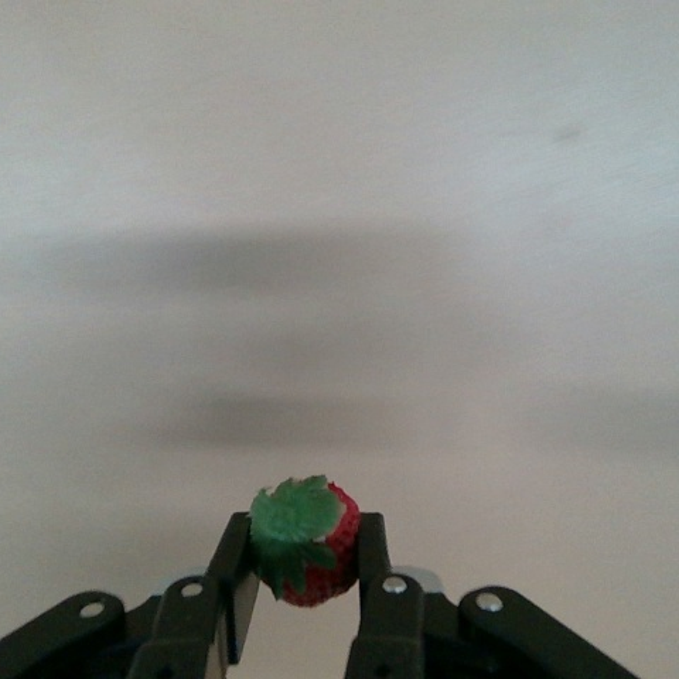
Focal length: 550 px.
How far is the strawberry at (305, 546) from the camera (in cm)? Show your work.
Real size ≈ 3.2 cm
Edge pixels: (305, 478), (305, 606)
Size in the image = 606 - 478 = 128 px
Distance = focal length * real size / size in the image = 550 * 3.2 / 128 = 13.8 cm
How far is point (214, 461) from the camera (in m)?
0.32
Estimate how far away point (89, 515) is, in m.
0.33
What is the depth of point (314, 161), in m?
0.27
